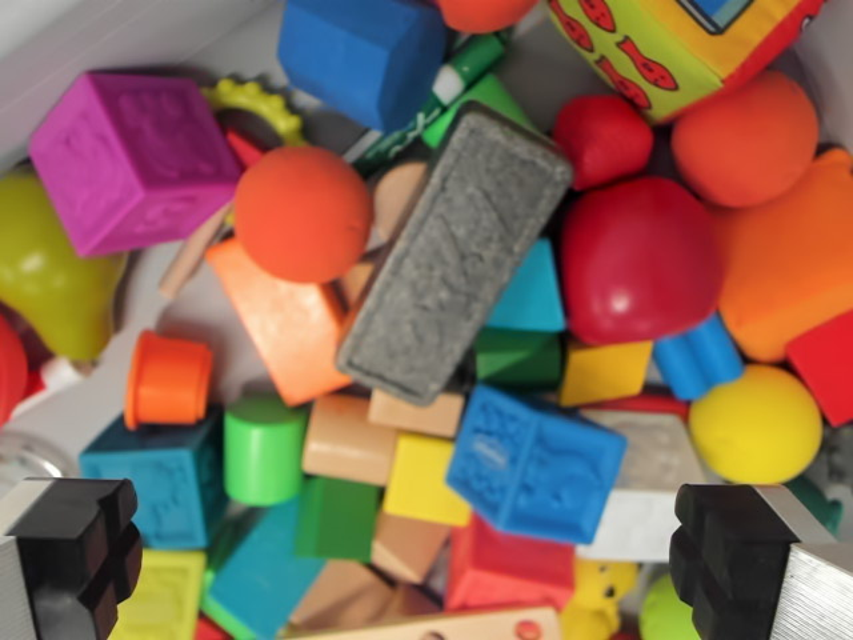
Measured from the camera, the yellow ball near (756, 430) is 333 millimetres away.
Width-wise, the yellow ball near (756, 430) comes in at 59 millimetres.
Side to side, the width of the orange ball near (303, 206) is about 55 millimetres.
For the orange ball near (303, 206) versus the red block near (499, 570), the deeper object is the red block.
